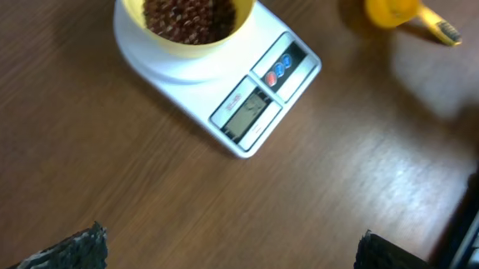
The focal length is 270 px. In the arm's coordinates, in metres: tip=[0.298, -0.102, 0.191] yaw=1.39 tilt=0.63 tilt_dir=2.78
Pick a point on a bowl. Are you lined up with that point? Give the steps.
Bowl: at (192, 51)
Where the gripper would land if lowered vertically: (211, 210)
Offset right in the image ≈ -0.023 m
Offset up in the image ≈ 0.145 m
Image right, in the arm's axes = (cos(yaw), sin(yaw)) = (cos(1.39), sin(1.39)) = (0.180, 0.984)
Image up, in the arm's axes = (-sin(yaw), cos(yaw)) = (-0.984, 0.180)
Move = offset right × image right + offset up × image up = -0.023 × (0.180, 0.984) + 0.145 × (-0.984, 0.180) = (-0.147, 0.003) m
Target = tip + move = (0.298, -0.102) + (-0.147, 0.003) = (0.151, -0.099) m
Length of the move = √((-0.147)² + 0.003²) = 0.147 m
Lined up (within 0.02 m)? 0.147 ≥ 0.02, so no
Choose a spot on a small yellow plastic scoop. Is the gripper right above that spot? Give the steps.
Small yellow plastic scoop: at (390, 12)
Where the gripper would land if lowered vertically: (211, 210)
Offset right in the image ≈ 0.215 m
Offset up in the image ≈ 0.242 m
Image right, in the arm's axes = (cos(yaw), sin(yaw)) = (cos(1.39), sin(1.39)) = (0.180, 0.984)
Image up, in the arm's axes = (-sin(yaw), cos(yaw)) = (-0.984, 0.180)
Move = offset right × image right + offset up × image up = 0.215 × (0.180, 0.984) + 0.242 × (-0.984, 0.180) = (-0.199, 0.255) m
Target = tip + move = (0.298, -0.102) + (-0.199, 0.255) = (0.099, 0.153) m
Length of the move = √((-0.199)² + 0.255²) = 0.323 m
Lined up (within 0.02 m)? 0.323 ≥ 0.02, so no
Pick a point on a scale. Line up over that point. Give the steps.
Scale: at (237, 87)
Where the gripper would land if lowered vertically: (211, 210)
Offset right in the image ≈ 0.024 m
Offset up in the image ≈ 0.131 m
Image right, in the arm's axes = (cos(yaw), sin(yaw)) = (cos(1.39), sin(1.39)) = (0.180, 0.984)
Image up, in the arm's axes = (-sin(yaw), cos(yaw)) = (-0.984, 0.180)
Move = offset right × image right + offset up × image up = 0.024 × (0.180, 0.984) + 0.131 × (-0.984, 0.180) = (-0.125, 0.047) m
Target = tip + move = (0.298, -0.102) + (-0.125, 0.047) = (0.173, -0.055) m
Length of the move = √((-0.125)² + 0.047²) = 0.134 m
Lined up to begin with (within 0.02 m)? 0.134 ≥ 0.02, so no
